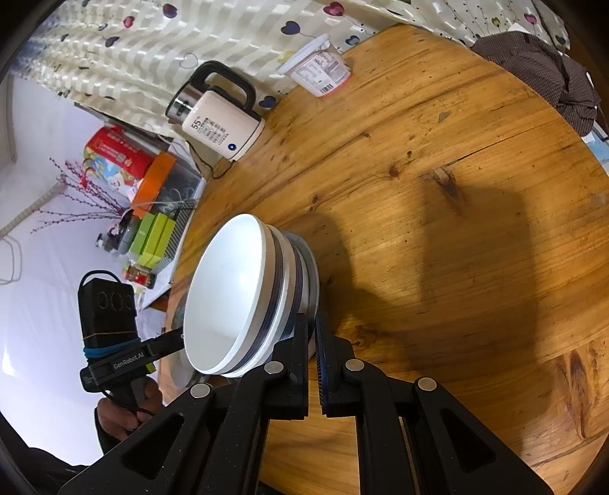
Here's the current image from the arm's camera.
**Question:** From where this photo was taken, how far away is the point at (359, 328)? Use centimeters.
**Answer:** approximately 15.0 cm

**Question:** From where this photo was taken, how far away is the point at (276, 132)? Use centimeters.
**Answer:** approximately 42.9 cm

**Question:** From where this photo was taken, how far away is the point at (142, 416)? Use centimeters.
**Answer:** approximately 15.6 cm

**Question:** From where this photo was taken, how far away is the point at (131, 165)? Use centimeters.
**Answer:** approximately 65.0 cm

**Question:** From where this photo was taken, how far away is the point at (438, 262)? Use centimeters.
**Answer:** approximately 12.6 cm

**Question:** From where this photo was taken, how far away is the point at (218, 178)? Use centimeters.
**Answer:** approximately 61.2 cm

